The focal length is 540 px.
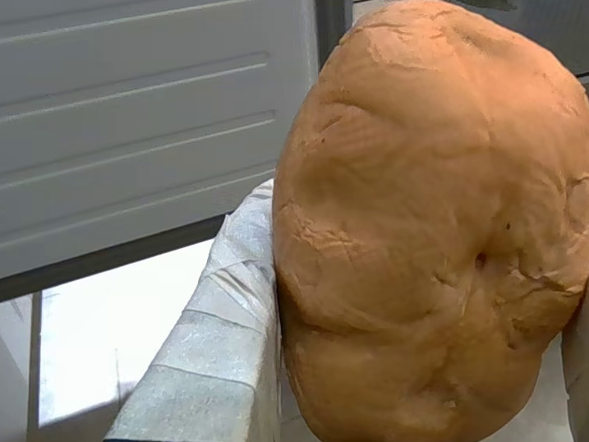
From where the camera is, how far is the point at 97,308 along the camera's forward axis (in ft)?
5.11

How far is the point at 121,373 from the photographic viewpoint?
1.41m

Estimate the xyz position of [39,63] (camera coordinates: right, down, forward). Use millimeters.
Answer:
(-166, -104, 384)

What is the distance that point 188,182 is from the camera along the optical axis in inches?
18.75

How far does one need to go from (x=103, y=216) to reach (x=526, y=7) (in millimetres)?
673

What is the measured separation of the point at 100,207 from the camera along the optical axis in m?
0.47

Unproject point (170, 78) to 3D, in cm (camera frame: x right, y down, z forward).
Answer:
(-8.9, -10.5, 41.3)

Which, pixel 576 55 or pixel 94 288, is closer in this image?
pixel 576 55

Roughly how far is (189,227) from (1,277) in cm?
15.3

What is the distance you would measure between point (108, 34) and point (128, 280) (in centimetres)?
129.8

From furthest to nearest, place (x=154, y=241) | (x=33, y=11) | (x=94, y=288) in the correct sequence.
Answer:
(x=94, y=288)
(x=154, y=241)
(x=33, y=11)

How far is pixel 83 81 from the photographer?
0.40m

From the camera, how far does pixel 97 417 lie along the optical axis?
1302mm

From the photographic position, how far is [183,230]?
0.50m

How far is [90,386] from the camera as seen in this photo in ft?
4.48

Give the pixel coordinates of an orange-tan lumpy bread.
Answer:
[432,231]

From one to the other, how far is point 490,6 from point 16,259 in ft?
2.33

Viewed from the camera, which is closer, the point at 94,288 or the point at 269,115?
the point at 269,115
